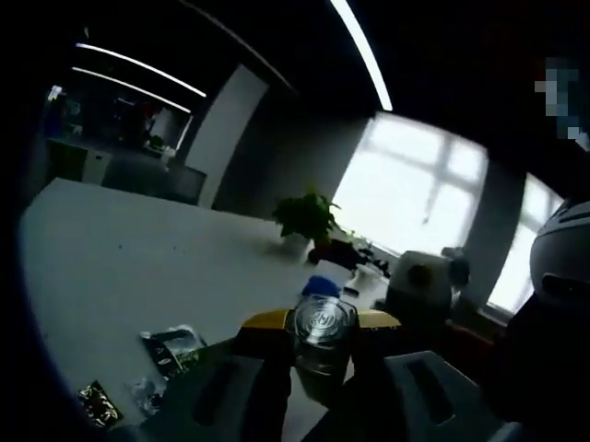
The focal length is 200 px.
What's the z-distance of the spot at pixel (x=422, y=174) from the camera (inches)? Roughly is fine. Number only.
79
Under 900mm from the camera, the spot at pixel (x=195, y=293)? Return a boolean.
True
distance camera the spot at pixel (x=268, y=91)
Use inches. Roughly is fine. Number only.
110
